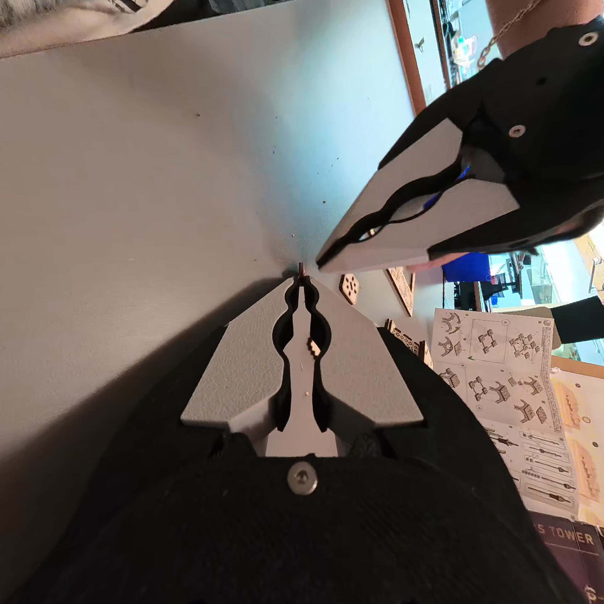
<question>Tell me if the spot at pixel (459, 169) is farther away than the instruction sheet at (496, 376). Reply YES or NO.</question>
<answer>NO</answer>
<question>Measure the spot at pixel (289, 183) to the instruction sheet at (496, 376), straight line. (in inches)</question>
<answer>17.3 in</answer>
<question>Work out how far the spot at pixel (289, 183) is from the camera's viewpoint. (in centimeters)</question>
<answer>16.8 cm</answer>
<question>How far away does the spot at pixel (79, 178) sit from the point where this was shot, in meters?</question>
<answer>0.079 m</answer>
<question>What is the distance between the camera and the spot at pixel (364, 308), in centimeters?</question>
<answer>24.3 cm</answer>
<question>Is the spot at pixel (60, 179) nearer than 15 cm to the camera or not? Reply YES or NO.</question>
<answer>YES</answer>
